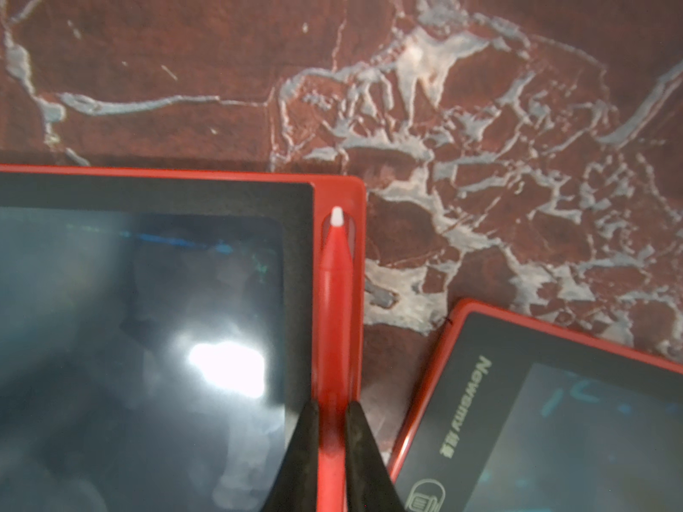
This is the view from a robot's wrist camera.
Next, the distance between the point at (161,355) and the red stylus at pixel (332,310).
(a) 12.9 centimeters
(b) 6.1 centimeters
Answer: b
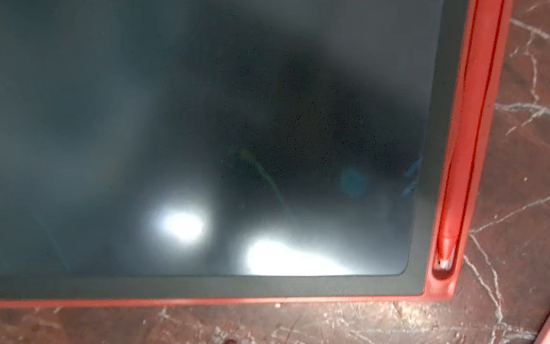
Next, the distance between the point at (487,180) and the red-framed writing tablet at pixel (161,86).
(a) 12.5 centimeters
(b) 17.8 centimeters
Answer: a
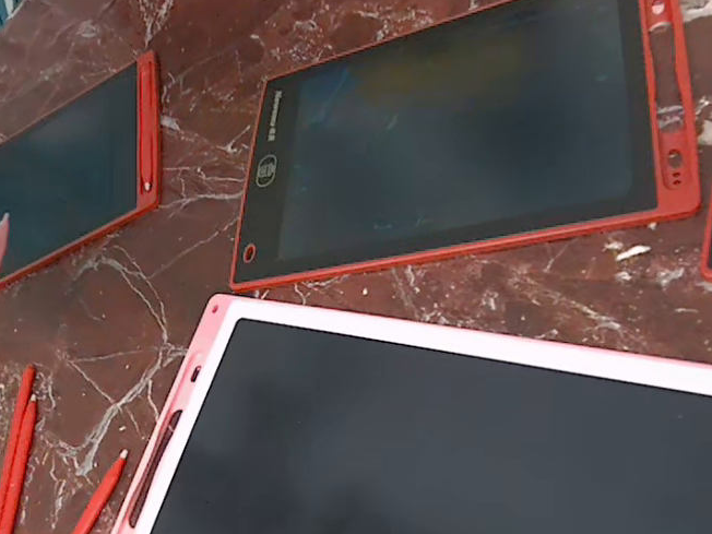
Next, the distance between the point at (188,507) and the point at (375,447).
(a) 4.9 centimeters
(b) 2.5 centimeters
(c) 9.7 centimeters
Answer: c
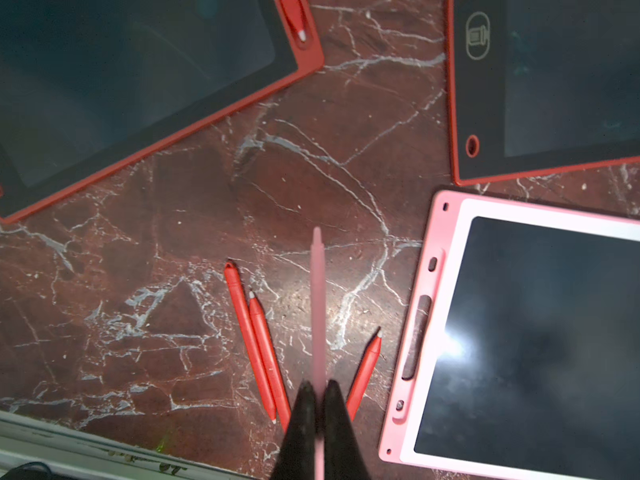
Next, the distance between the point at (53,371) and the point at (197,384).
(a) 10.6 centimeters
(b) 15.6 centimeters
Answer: a
